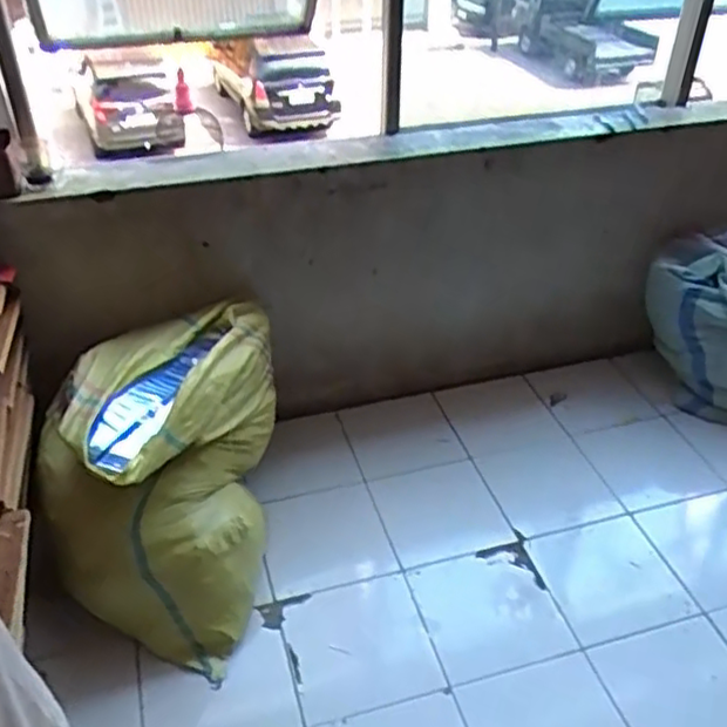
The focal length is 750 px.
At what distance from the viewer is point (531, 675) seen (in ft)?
5.094

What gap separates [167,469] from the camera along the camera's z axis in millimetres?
1489

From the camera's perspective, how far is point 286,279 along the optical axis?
5.983 ft

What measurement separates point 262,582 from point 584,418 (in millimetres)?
1033

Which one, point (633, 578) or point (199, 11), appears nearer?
point (633, 578)

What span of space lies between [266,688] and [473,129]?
1307mm

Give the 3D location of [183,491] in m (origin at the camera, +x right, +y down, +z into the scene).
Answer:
(-0.357, 0.255, 1.492)

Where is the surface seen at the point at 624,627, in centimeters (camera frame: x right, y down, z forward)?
(58.0, 58.7, 167.0)

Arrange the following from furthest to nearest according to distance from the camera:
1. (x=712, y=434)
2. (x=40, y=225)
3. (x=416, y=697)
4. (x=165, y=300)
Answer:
(x=712, y=434)
(x=165, y=300)
(x=40, y=225)
(x=416, y=697)

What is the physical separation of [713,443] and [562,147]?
0.906 meters

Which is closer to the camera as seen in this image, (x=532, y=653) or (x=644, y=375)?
(x=532, y=653)

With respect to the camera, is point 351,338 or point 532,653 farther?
point 351,338

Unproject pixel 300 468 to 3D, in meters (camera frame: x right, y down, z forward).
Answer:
(-0.170, 0.284, 2.032)

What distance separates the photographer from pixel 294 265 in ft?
5.931

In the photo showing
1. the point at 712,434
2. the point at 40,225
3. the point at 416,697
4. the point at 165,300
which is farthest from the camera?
the point at 712,434

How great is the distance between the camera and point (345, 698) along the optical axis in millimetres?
1469

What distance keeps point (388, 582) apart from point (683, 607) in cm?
64.2

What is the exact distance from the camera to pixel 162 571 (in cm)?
147.0

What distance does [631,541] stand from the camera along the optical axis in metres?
1.781

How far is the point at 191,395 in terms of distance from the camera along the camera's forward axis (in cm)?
149.1

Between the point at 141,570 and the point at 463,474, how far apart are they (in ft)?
2.819

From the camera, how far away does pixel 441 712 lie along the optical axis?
1445 mm

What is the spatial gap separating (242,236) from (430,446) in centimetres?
73.8
